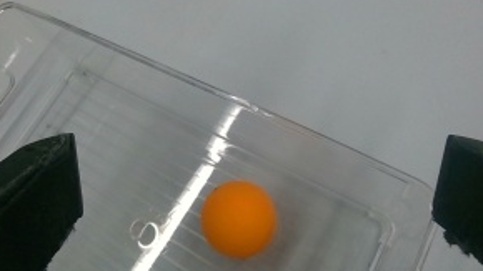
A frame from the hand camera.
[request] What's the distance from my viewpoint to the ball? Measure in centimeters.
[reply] Around 18.1 cm.
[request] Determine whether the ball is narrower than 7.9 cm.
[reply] Yes.
